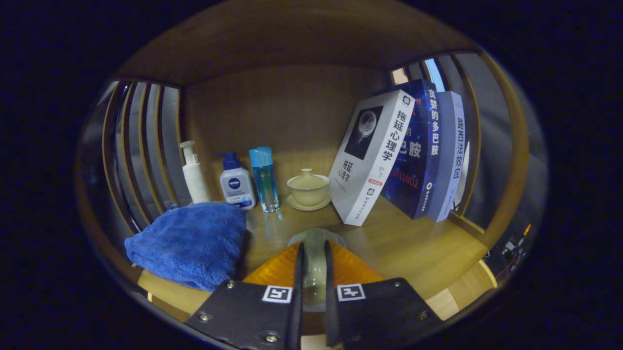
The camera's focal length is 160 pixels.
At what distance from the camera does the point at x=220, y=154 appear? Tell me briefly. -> The range from the camera to the point at x=220, y=154 is 336 mm.
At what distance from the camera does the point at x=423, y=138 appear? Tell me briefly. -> The range from the camera to the point at x=423, y=138 is 196 mm.
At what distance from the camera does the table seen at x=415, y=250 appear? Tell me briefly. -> The range from the camera to the table seen at x=415, y=250 is 165 mm.
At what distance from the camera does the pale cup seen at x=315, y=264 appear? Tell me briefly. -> The range from the camera to the pale cup seen at x=315, y=264 is 111 mm.
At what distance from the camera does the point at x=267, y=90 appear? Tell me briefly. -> The range from the camera to the point at x=267, y=90 is 310 mm.
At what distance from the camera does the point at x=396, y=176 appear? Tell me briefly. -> The range from the camera to the point at x=396, y=176 is 281 mm.
